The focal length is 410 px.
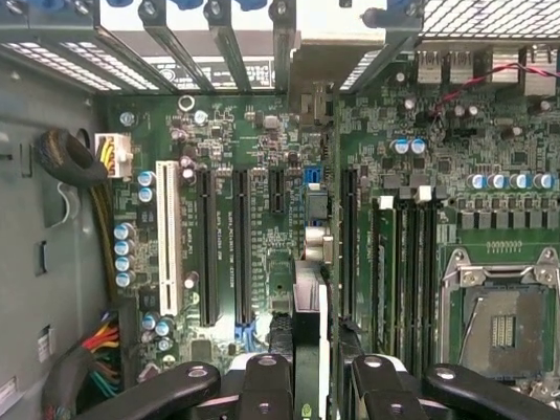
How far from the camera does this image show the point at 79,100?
0.215 metres

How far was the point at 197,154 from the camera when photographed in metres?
0.238

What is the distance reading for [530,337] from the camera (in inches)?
9.71

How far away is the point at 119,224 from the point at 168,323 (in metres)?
0.063

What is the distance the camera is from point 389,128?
23.7cm

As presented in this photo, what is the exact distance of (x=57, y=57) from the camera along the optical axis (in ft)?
0.518

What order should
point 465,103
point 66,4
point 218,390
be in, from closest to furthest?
1. point 218,390
2. point 66,4
3. point 465,103

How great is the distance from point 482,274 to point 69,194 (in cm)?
23.0

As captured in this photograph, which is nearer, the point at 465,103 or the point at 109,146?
the point at 109,146

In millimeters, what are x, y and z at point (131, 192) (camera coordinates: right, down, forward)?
(-85, -10, 239)

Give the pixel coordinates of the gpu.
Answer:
(308,362)

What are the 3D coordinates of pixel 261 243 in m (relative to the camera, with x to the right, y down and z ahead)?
(-0.011, 0.019, 0.243)

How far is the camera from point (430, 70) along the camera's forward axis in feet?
0.717

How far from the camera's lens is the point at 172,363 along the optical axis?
24.8cm

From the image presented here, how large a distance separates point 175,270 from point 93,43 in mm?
128

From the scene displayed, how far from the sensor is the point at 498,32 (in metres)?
0.191

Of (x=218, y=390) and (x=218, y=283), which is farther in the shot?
(x=218, y=283)

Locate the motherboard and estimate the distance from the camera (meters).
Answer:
(225, 137), 0.238 meters

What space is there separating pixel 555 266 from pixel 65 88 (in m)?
0.290
